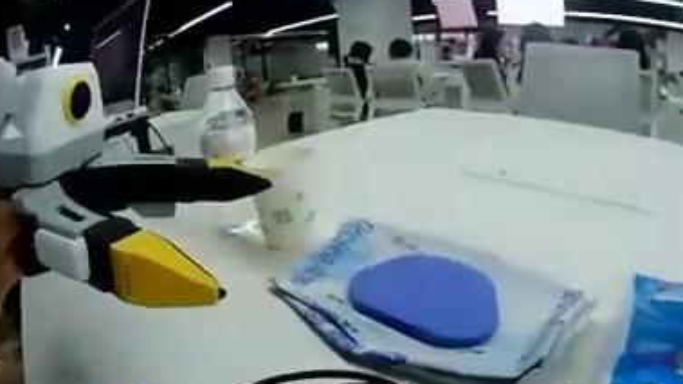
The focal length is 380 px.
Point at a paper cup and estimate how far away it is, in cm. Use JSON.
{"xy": [285, 208], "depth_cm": 33.2}
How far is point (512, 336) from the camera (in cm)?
20.4
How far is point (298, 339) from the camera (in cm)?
23.9
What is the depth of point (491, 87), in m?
2.317
